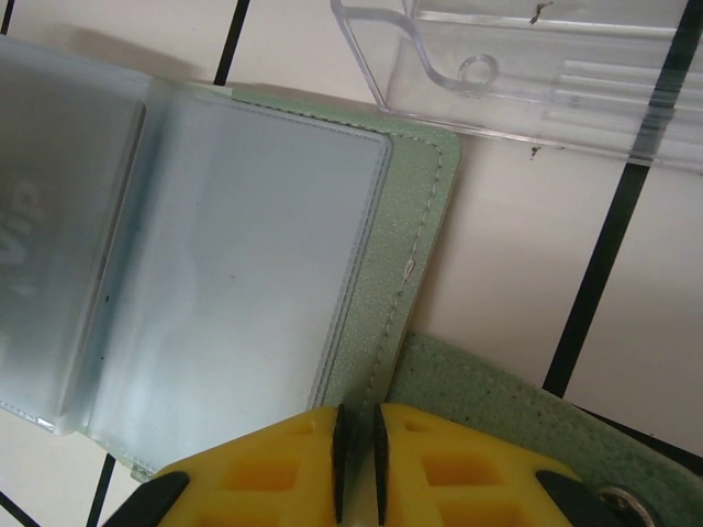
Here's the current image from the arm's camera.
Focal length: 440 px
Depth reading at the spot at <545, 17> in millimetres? Roughly 84 millimeters
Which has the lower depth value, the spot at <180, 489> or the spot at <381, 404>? The spot at <180, 489>
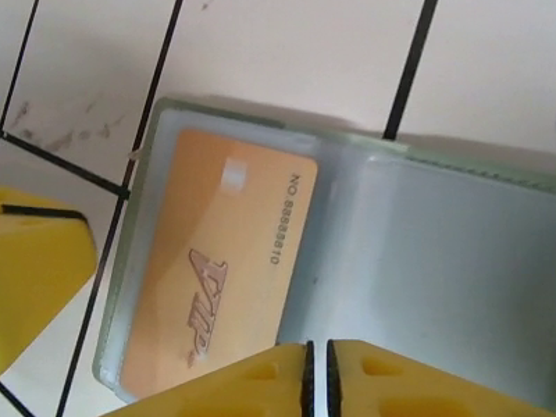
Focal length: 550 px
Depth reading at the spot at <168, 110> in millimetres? Roughly 196 millimeters
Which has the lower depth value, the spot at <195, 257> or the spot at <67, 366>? The spot at <195, 257>
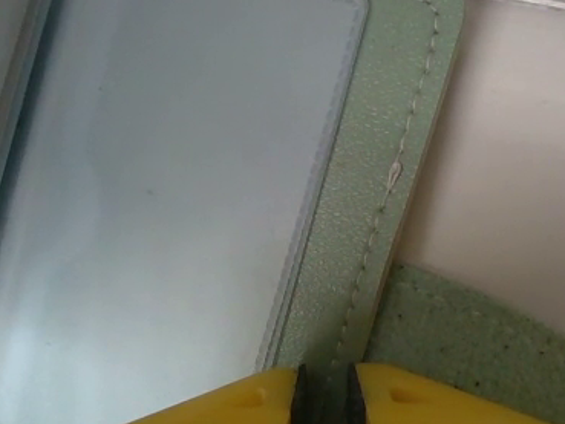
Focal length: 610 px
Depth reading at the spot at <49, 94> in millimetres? Roughly 112 millimeters
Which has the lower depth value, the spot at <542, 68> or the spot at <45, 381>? The spot at <542, 68>
